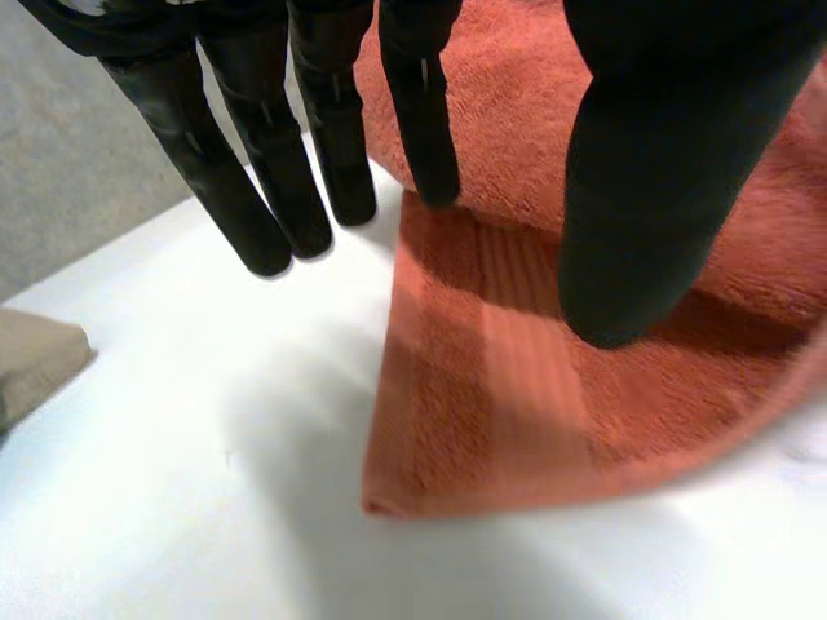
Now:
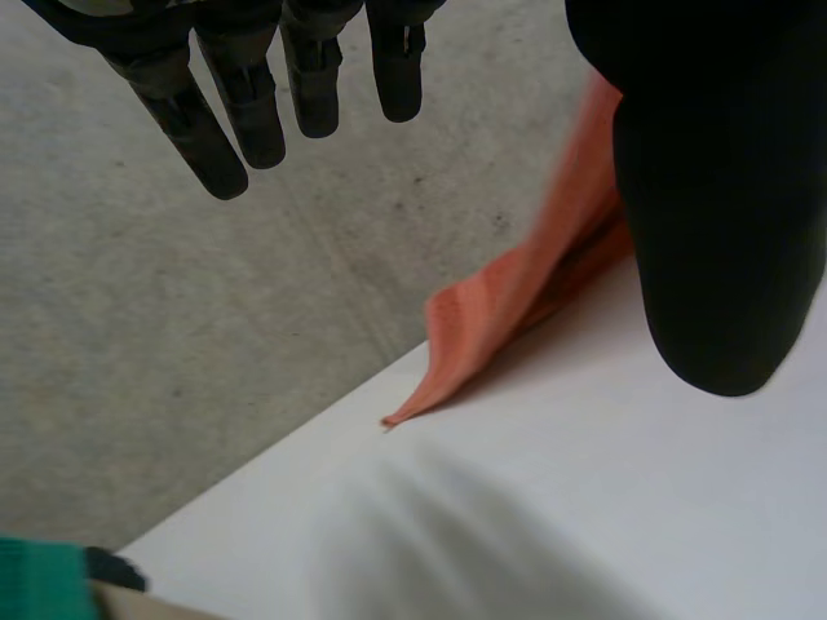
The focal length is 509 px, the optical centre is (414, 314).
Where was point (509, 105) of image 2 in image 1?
out of view
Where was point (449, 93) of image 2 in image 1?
out of view
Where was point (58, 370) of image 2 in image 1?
out of view
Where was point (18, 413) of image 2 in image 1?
out of view
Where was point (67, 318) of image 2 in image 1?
out of view
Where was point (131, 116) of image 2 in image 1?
out of view
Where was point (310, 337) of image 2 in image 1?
[126, 155]
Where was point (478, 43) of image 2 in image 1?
out of view
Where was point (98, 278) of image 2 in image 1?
out of view
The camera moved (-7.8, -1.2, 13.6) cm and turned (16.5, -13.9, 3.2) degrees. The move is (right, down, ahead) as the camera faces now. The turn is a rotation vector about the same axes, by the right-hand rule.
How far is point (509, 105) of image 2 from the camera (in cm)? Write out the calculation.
Same point in image 1: out of view, so can't triangulate
Depth by eye ≈ 65.3 cm
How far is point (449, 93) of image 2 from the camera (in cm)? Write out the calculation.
Same point in image 1: out of view, so can't triangulate
Depth by eye ≈ 62.0 cm
